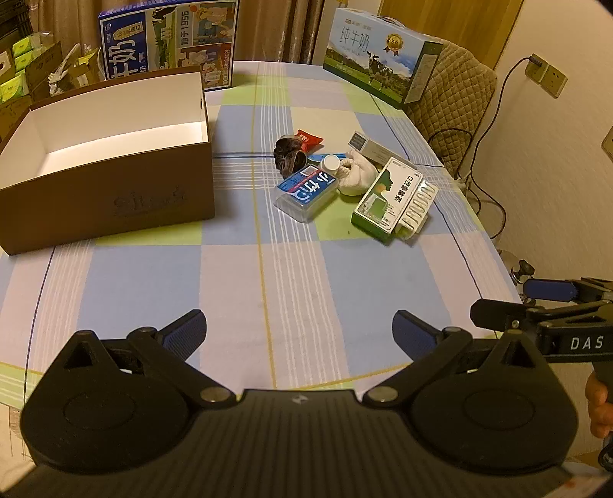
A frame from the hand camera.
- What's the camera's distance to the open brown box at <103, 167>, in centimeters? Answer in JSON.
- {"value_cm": 23.1}
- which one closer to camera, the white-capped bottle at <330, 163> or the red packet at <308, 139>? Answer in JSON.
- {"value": "white-capped bottle"}
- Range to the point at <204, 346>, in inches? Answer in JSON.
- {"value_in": 10.3}
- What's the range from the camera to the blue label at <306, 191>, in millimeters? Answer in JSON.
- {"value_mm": 370}
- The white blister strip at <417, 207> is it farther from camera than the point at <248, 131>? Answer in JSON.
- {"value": false}
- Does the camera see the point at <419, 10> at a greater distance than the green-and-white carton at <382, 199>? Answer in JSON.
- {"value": true}
